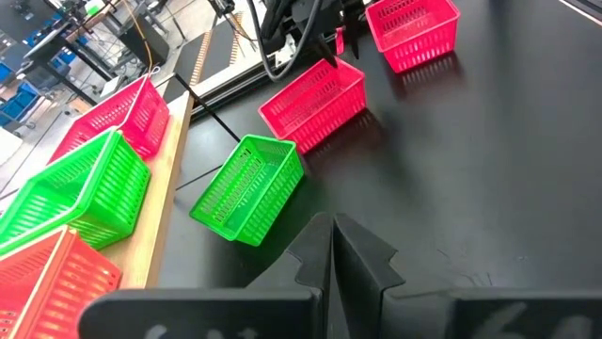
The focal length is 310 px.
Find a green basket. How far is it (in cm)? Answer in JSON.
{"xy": [250, 188], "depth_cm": 53.0}
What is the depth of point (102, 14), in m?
3.27
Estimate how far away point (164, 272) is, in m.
0.52
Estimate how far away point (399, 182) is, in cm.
42.3
